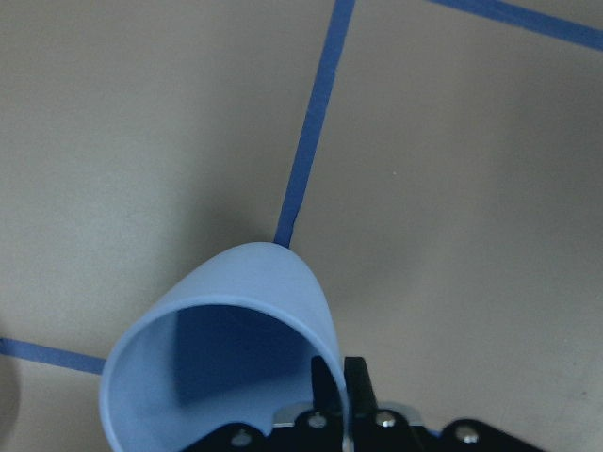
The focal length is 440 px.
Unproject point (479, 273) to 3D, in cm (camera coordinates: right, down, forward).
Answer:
(9.7, 2.8, 25.2)

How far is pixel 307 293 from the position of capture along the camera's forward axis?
7.22 inches

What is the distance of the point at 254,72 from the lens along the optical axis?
22.9cm

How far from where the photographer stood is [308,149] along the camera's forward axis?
0.777 ft

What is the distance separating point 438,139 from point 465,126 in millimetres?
16

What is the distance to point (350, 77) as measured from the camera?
9.10 inches

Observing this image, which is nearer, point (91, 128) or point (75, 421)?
point (91, 128)

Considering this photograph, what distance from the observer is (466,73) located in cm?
23.3

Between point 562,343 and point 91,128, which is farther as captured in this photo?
point 562,343

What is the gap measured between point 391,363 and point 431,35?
0.183 m

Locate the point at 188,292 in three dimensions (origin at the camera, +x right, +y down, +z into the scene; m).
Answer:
(-0.041, 0.023, 0.150)

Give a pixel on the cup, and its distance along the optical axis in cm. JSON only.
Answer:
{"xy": [254, 292], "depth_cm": 14.9}

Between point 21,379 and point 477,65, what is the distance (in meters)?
0.308

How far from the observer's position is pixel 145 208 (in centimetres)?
23.9

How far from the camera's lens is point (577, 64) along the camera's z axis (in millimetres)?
234

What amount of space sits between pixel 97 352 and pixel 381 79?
219 millimetres

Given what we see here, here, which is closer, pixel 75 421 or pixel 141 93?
pixel 141 93

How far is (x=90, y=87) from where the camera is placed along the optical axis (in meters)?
0.228
